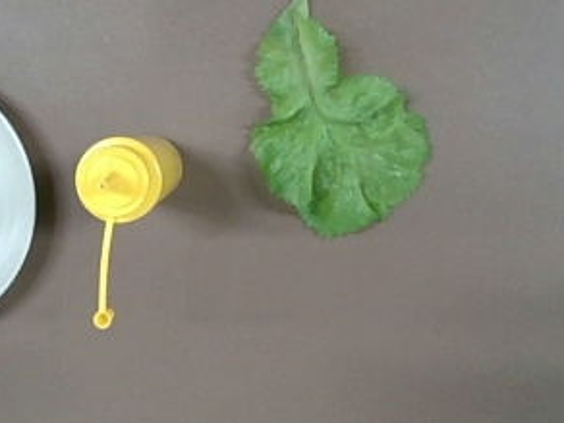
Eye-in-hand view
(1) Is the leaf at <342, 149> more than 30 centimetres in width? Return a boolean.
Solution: False
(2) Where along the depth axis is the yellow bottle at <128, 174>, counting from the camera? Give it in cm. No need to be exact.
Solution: 40 centimetres
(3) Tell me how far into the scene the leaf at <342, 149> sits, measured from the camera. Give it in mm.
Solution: 529 millimetres
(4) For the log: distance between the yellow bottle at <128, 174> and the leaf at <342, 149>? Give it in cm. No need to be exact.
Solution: 19 centimetres
